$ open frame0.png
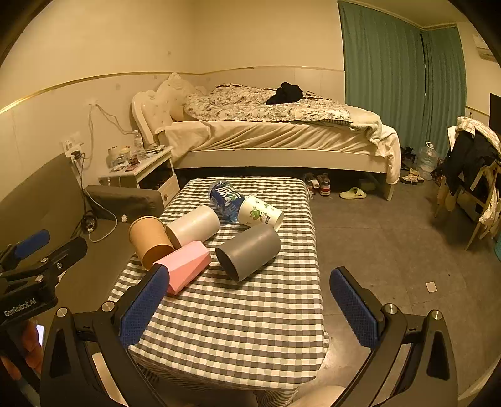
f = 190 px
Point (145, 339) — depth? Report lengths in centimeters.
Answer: 22.3cm
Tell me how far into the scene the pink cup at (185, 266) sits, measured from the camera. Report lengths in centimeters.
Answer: 29.8cm
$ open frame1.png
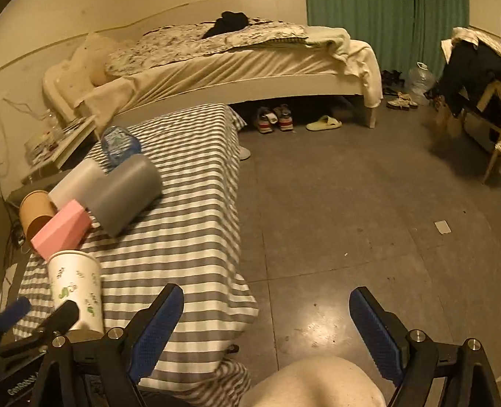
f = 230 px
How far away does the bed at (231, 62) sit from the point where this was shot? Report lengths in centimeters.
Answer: 108.2cm
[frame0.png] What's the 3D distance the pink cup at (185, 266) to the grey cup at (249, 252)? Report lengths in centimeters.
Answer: 10.9cm
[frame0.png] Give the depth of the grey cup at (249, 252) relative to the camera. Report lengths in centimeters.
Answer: 30.5cm
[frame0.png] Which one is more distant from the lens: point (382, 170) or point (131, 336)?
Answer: point (382, 170)
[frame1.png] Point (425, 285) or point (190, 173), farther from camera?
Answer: point (425, 285)
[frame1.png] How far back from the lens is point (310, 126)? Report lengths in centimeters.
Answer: 138.3cm
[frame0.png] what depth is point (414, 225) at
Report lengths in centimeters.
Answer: 107.1cm
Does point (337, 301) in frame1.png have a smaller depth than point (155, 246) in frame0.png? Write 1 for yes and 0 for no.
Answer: 0
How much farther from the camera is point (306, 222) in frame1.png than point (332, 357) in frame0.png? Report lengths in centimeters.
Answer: 34.1cm
